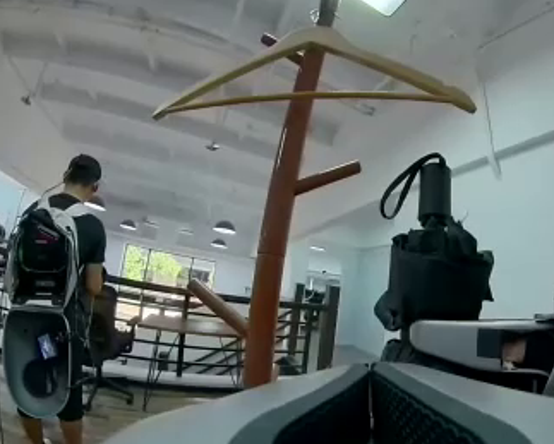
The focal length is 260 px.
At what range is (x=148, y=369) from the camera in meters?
2.49

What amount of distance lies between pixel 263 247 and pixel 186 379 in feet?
9.57

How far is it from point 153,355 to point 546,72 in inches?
156.83

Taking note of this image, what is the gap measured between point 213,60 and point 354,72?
5.405 ft

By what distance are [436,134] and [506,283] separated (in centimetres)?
132.3

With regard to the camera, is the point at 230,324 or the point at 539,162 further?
the point at 539,162

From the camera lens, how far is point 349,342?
11.956 feet

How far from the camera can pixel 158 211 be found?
5554 mm

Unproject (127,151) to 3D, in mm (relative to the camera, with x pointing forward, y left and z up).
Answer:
(4570, 2668, 1229)

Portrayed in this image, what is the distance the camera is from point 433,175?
0.22m

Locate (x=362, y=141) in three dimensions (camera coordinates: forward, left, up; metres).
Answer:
(2.990, -1.002, 1.010)

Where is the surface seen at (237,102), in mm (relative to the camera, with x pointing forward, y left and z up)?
(348, 58, 160)

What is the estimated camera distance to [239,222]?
220.92 inches

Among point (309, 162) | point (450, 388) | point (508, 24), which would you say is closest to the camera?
point (450, 388)

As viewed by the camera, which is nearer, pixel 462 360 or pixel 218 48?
pixel 462 360

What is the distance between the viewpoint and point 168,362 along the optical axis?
2.56 metres

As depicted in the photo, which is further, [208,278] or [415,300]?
[208,278]

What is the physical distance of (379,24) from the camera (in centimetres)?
188.1

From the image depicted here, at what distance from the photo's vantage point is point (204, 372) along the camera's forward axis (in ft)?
9.48

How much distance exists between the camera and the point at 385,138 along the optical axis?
2517 millimetres

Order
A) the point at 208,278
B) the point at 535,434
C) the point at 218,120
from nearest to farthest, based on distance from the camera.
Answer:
the point at 535,434 < the point at 218,120 < the point at 208,278

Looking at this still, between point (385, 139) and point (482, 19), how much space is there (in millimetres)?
1465

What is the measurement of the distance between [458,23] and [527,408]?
2627 mm
